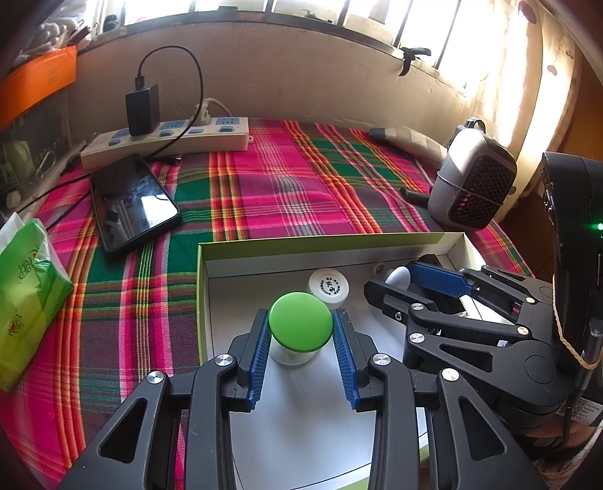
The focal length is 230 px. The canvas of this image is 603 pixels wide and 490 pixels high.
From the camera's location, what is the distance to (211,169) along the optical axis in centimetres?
23.2

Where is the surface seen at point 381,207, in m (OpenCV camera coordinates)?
(0.092, -0.056, 0.252)

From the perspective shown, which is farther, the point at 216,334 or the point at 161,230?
the point at 161,230

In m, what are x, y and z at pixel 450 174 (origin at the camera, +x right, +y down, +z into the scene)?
(0.169, -0.093, 0.213)

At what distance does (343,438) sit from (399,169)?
14.82 inches

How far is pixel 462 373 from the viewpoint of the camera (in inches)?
2.57

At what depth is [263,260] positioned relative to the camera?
0.151m

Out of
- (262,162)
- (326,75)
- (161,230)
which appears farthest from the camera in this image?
(326,75)

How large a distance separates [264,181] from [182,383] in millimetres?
205

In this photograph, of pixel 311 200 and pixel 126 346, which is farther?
pixel 311 200

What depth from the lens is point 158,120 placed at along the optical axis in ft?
0.807

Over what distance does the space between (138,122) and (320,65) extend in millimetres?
339

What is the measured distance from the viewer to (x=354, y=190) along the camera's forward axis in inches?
10.13

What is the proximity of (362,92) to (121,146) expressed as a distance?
458mm

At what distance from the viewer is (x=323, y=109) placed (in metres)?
0.414

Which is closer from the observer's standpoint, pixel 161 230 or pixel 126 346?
pixel 126 346

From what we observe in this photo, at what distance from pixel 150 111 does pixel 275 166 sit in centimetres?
18.9

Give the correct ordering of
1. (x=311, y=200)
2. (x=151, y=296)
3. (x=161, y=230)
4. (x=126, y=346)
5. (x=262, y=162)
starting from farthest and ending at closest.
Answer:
(x=262, y=162) > (x=311, y=200) > (x=161, y=230) > (x=151, y=296) > (x=126, y=346)

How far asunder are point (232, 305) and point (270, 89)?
0.408 m

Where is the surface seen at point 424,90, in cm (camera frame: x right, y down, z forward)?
(30.2, -40.6, 39.9)

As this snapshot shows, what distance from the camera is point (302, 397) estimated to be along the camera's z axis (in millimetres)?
114

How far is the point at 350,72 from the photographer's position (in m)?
0.354

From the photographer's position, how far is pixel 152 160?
0.233 meters
